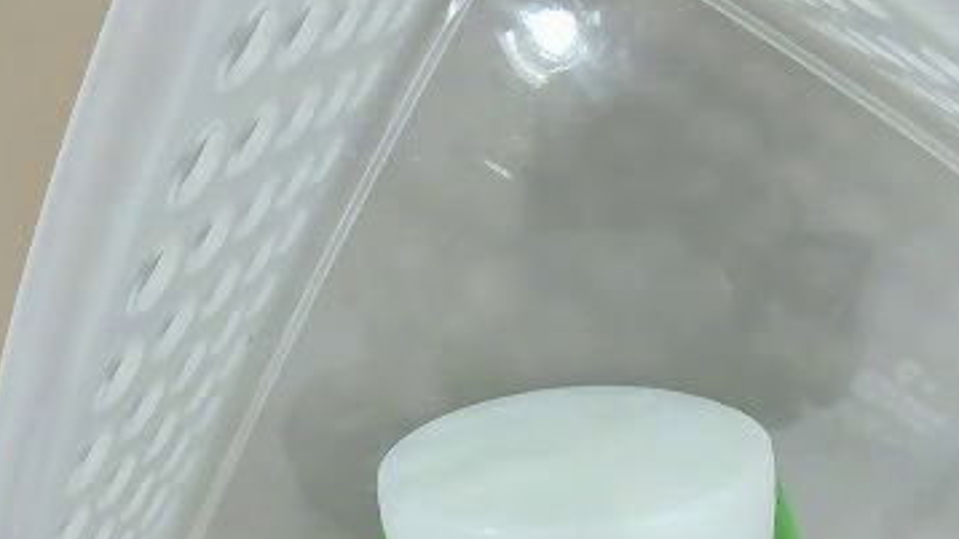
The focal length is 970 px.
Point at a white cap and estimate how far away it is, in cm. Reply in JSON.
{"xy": [574, 513], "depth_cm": 11.1}
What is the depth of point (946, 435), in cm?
15.4
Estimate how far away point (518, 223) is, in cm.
14.3
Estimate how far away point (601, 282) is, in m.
0.147
